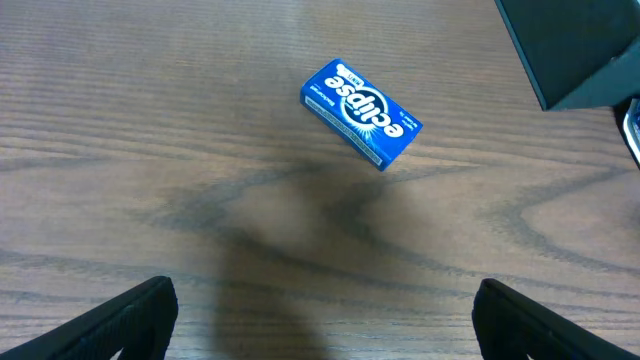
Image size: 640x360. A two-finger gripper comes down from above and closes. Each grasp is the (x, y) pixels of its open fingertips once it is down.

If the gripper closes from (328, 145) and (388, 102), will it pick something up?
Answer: Yes

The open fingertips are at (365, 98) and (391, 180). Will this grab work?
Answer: No

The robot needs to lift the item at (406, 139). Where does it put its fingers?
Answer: [[306, 152], [379, 73]]

